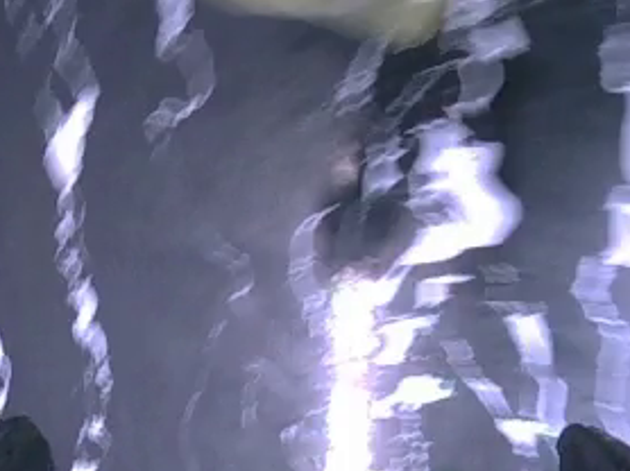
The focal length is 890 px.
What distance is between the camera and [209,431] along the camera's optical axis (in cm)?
29.6

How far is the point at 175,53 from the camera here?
277mm

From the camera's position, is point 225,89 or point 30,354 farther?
point 30,354

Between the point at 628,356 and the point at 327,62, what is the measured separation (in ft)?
0.413

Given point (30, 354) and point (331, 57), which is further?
point (30, 354)

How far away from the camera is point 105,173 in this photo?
0.947ft

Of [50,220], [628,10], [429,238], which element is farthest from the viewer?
[50,220]

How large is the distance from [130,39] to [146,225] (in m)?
0.058

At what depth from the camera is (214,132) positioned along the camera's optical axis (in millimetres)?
279

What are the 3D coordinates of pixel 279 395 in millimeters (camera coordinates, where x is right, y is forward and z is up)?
(-12, 288, -53)

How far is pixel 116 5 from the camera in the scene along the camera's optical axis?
10.96 inches

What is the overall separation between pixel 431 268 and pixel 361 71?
0.062 metres

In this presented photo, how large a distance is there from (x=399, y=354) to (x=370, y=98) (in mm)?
79

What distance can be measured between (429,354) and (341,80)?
0.289 ft

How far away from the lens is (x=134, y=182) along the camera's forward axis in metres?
0.287

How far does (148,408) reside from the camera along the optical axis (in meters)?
0.299

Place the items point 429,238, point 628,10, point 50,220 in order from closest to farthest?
1. point 628,10
2. point 429,238
3. point 50,220

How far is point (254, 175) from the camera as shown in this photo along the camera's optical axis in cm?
27.8

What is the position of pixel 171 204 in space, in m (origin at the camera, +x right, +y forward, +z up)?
(-0.046, 0.286, 0.009)

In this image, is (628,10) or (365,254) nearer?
(628,10)

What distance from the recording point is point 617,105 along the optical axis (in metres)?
0.253

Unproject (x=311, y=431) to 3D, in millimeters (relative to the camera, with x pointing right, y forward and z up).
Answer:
(-1, 288, -65)

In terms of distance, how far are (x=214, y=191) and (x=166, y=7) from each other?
5.7 cm
